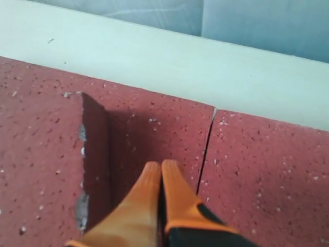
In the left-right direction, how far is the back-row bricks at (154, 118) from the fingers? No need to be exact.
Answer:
That's 6 mm left.
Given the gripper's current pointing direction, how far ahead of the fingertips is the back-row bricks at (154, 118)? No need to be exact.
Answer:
That'd be 82 mm.
